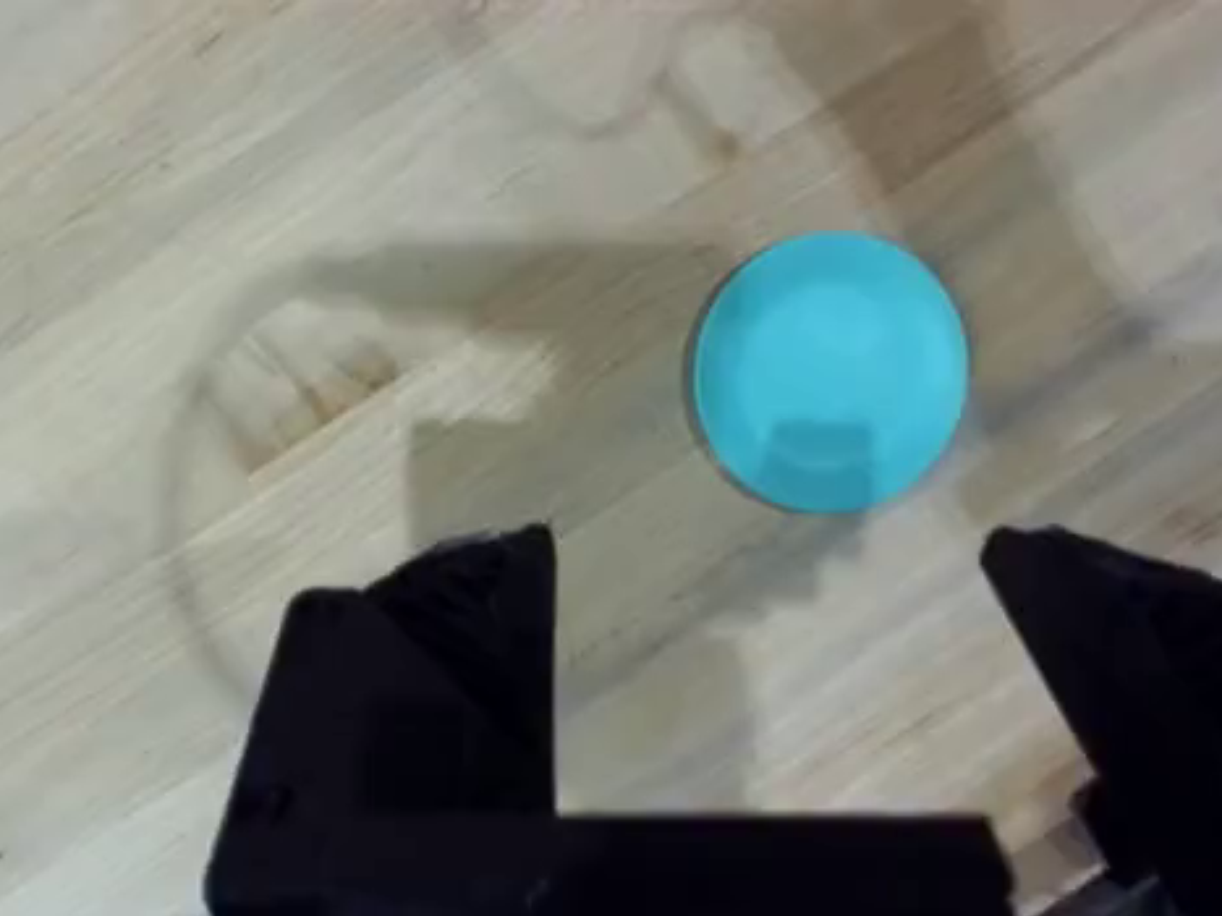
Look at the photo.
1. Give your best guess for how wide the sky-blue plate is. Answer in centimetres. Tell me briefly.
Best guess: 11.6 centimetres.
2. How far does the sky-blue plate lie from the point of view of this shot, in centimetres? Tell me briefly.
Maybe 39.5 centimetres.
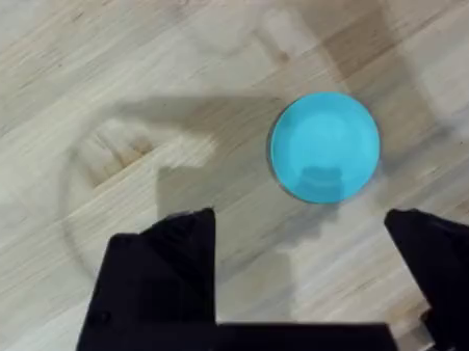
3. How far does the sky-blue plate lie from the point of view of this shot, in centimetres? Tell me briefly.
Maybe 39.5 centimetres.
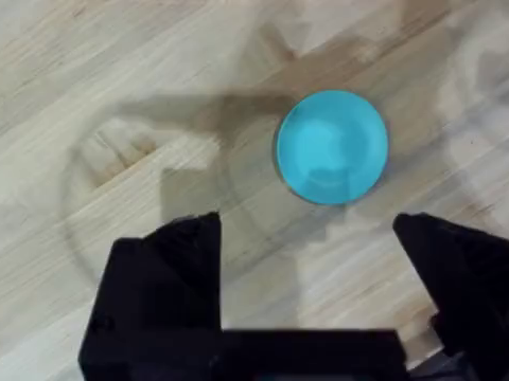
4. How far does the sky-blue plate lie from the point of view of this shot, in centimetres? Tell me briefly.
Maybe 39.3 centimetres.
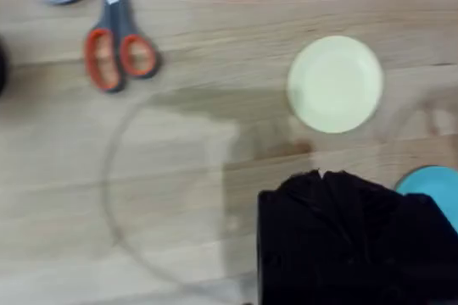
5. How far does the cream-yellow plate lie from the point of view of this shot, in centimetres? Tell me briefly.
Maybe 37.7 centimetres.
